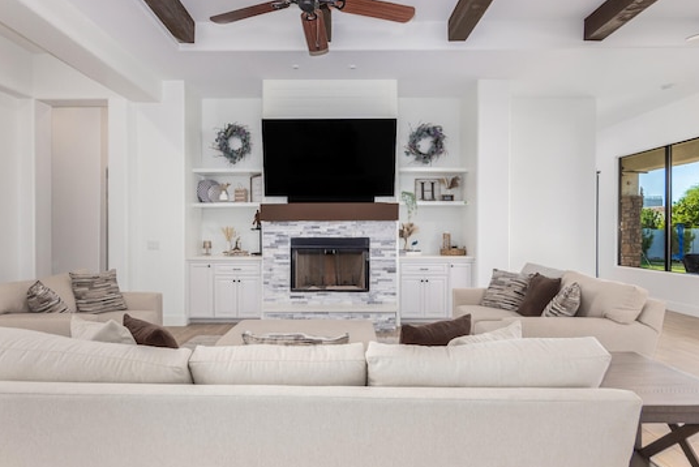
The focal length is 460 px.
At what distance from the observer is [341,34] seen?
4517 mm

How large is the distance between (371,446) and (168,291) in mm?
4733

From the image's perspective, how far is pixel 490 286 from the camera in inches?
172

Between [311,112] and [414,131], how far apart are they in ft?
4.71

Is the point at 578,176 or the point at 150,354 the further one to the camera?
the point at 578,176

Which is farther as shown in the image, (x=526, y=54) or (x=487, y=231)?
(x=487, y=231)

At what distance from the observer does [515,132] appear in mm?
6275

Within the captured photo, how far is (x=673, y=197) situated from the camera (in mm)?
6954

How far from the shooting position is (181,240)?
18.3ft

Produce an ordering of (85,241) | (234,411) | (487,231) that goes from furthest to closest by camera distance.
1. (85,241)
2. (487,231)
3. (234,411)

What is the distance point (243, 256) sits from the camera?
5.85 meters

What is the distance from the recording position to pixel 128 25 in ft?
13.0

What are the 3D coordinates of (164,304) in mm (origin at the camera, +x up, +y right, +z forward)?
(-876, -2277, 5627)

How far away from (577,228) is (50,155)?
6.79 m

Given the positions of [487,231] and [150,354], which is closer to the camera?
[150,354]

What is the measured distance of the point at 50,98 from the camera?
5293 millimetres

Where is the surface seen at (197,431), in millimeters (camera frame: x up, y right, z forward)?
(-620, -478, 1438)

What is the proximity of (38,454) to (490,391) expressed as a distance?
4.77 ft

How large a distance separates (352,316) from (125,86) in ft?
11.8

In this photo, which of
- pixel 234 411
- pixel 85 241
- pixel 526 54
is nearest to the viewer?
pixel 234 411

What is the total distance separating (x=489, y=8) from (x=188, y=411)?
4228 mm

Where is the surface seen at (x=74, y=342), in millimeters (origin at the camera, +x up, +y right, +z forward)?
(-386, -974, 1606)

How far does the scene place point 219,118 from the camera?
6209 mm
